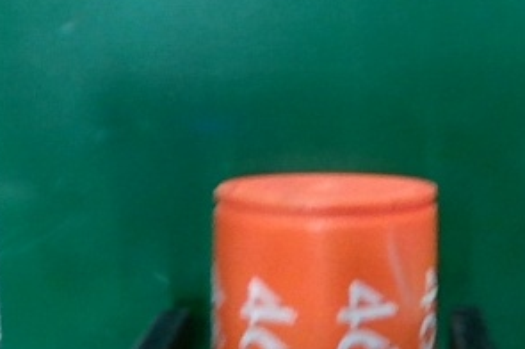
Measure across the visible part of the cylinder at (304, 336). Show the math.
Physical size ≈ 4.5 cm
Opposite edges: (214, 336), (435, 336)
Size in pixels = 435 − 214 = 221 px
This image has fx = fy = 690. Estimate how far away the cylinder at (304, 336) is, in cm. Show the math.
Depth = focal length × physical size / size in pixels = 690 × 4.5 / 221 = 14.0 cm
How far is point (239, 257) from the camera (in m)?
0.133
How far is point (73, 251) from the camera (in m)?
0.158
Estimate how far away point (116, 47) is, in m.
0.160
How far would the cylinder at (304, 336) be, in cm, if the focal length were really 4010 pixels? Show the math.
Depth = focal length × physical size / size in pixels = 4010 × 4.5 / 221 = 81.7 cm
